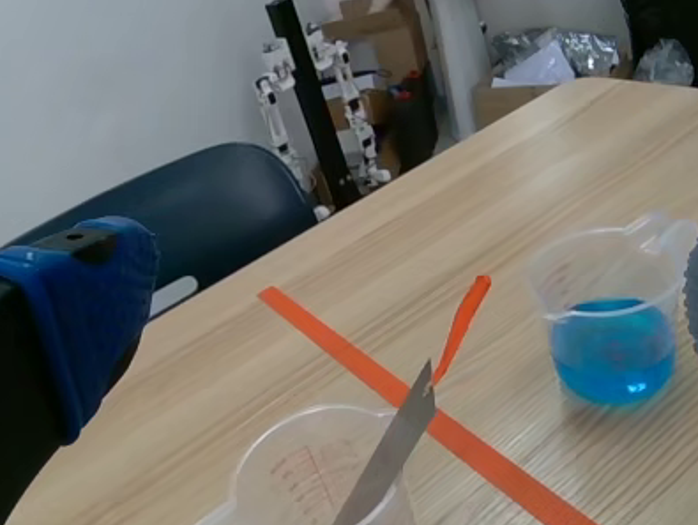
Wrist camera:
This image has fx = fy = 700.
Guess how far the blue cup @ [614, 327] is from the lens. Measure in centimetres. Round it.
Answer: 40 centimetres
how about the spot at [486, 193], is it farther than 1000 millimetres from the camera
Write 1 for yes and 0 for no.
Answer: 0
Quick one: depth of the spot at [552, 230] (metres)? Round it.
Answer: 0.64 metres
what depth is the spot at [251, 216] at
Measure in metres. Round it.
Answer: 0.85 metres
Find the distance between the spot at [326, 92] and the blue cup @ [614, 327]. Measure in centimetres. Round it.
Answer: 189 centimetres
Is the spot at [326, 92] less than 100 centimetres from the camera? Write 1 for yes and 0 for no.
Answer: 0
